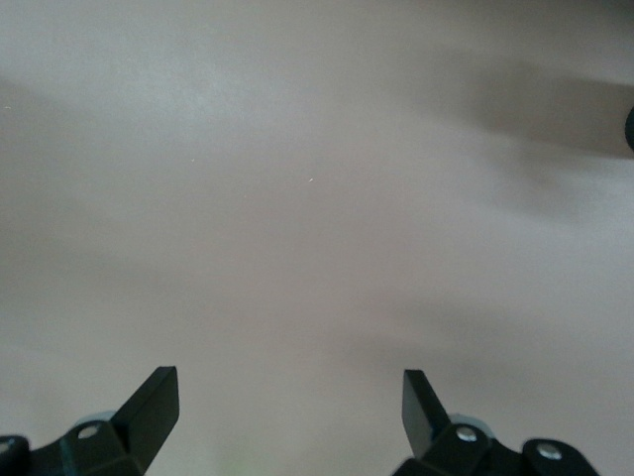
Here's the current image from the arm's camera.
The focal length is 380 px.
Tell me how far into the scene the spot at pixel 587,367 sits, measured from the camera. roughly 58 cm
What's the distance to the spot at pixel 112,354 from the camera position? roughly 61 cm
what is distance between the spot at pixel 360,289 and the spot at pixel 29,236 roughly 51 cm
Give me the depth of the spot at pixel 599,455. roughly 60 cm
